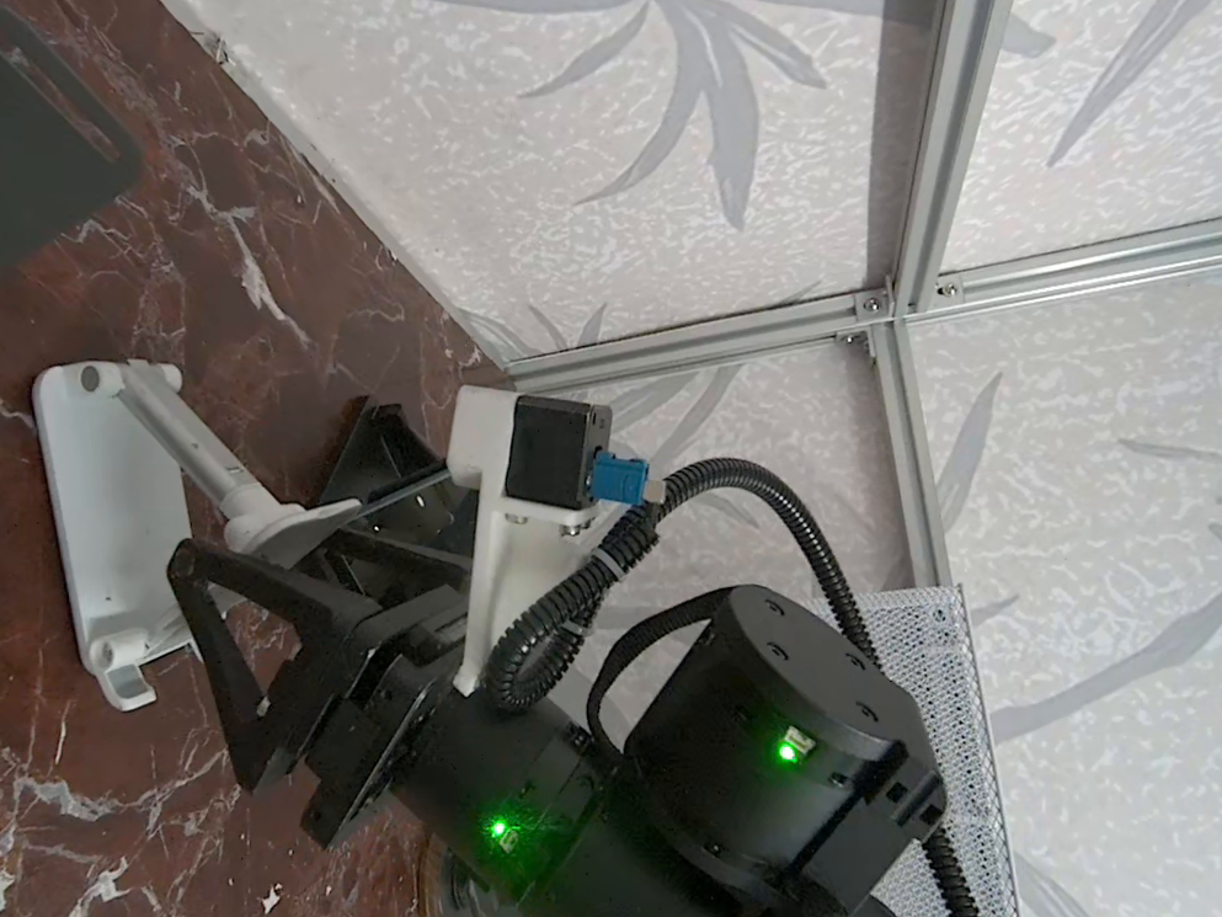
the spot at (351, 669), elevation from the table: 13.4 cm.
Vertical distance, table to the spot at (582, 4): 17.7 cm.
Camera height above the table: 25.9 cm.
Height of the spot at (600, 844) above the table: 19.3 cm.
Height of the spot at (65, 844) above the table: 0.0 cm.
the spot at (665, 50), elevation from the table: 21.5 cm.
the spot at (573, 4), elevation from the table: 17.2 cm.
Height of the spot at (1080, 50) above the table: 45.7 cm.
